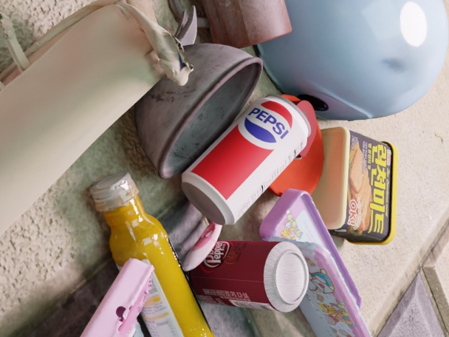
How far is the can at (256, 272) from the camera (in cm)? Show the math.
Endpoints: (189, 271), (308, 284)
True size ≈ 11.6 cm
Apparent size = √((308 − 189)² + (284 − 271)²) = 120 px
Focal length ≈ 680 px
Distance from the camera = focal length × true size / apparent size = 680 × 11.6 / 120 = 65.7 cm
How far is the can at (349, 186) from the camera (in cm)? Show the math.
Endpoints: (354, 131), (354, 243)
True size ≈ 13.9 cm
Apparent size = 243 − 131 = 112 px
Distance from the camera = focal length × true size / apparent size = 680 × 13.9 / 112 = 84.4 cm
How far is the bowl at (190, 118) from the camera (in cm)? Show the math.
Endpoints: (257, 57), (158, 174)
True size ≈ 14.6 cm
Apparent size = √((257 − 158)² + (174 − 57)²) = 153 px
Distance from the camera = focal length × true size / apparent size = 680 × 14.6 / 153 = 64.9 cm
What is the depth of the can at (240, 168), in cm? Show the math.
Endpoints: (199, 211), (307, 102)
True size ≈ 15.5 cm
Apparent size = √((307 − 199)² + (211 − 102)²) = 153 px
Distance from the camera = focal length × true size / apparent size = 680 × 15.5 / 153 = 68.9 cm
